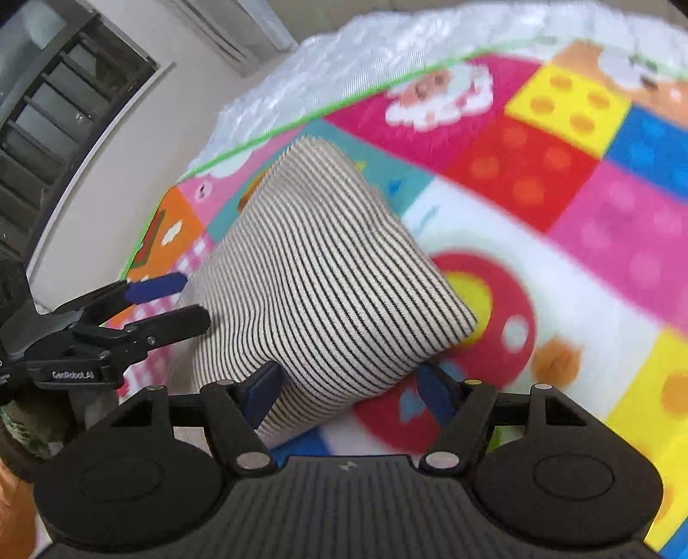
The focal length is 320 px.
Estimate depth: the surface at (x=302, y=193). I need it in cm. 16.1
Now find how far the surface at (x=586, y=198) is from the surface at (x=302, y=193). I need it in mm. 186
